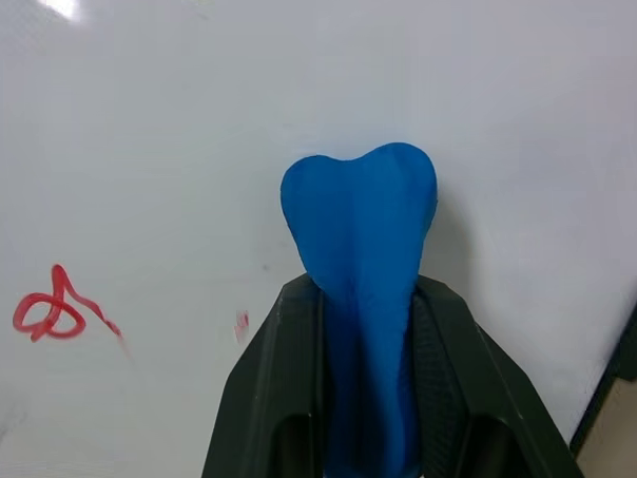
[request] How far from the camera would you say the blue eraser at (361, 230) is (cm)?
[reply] 8.7
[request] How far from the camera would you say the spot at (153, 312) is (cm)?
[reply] 12.5
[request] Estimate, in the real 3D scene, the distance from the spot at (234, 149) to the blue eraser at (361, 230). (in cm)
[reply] 3.9
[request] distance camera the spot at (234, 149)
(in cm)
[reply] 10.3
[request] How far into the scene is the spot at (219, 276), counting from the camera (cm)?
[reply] 11.8
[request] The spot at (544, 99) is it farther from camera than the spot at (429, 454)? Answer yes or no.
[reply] yes
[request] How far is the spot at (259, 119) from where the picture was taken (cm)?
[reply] 10.0
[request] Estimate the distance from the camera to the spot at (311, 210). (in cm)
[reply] 8.9
